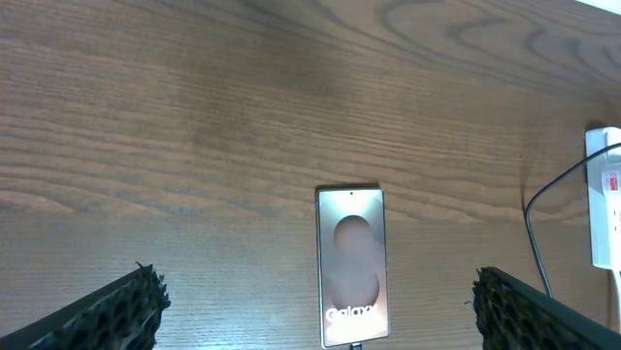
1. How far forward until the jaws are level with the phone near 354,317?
Along the gripper's pointing direction, the phone lies ahead of the fingertips by 15.9 centimeters.
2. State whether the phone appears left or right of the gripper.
Compared with the jaws, the phone is off to the right.
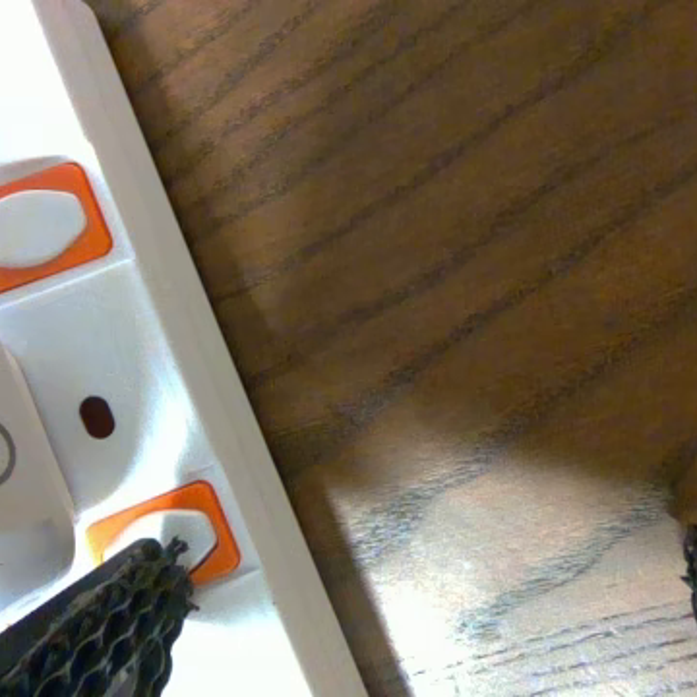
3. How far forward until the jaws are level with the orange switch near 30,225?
Along the gripper's pointing direction, the orange switch near 30,225 lies ahead of the fingertips by 2.4 centimeters.
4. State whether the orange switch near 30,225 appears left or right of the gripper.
Compared with the jaws, the orange switch near 30,225 is off to the left.
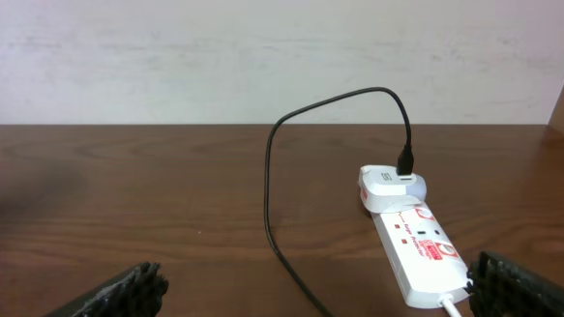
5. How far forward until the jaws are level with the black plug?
Along the gripper's pointing direction, the black plug lies ahead of the fingertips by 24.9 centimeters.
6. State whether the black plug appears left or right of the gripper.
Compared with the jaws, the black plug is off to the right.
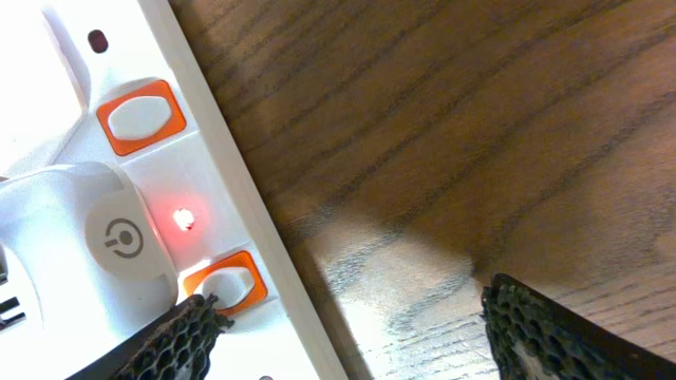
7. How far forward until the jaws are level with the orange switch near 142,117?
Along the gripper's pointing direction, the orange switch near 142,117 lies ahead of the fingertips by 2.4 centimeters.
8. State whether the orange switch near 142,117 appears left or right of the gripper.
Compared with the jaws, the orange switch near 142,117 is off to the left.
